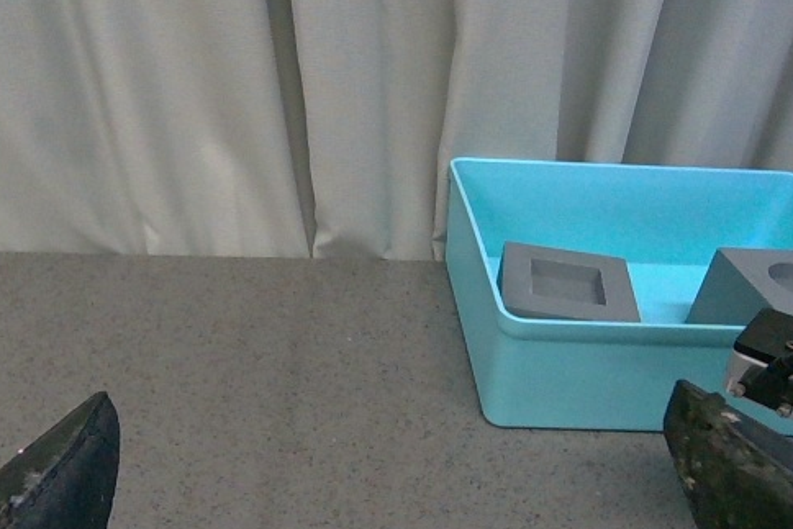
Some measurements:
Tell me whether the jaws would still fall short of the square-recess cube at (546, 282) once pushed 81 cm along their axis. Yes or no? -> no
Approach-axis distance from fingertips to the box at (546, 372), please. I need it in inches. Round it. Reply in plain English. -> Looking down the gripper's axis, the fingertips are behind the box at (546, 372) by 10 in.
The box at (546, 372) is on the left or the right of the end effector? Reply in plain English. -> To grasp the box at (546, 372), the jaws have to slide right.
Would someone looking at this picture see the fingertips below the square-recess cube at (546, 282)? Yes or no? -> Yes.
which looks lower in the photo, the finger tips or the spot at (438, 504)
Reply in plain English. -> The spot at (438, 504) is lower in the photo.
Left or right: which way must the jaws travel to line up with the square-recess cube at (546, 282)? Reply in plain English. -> Aligning the TCP with the square-recess cube at (546, 282) requires a shift to the right.
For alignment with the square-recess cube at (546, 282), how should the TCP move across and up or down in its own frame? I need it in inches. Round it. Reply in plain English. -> The sideways and vertical offset from the gripper's axis to the square-recess cube at (546, 282) is 6 in to the right and 7 in down.
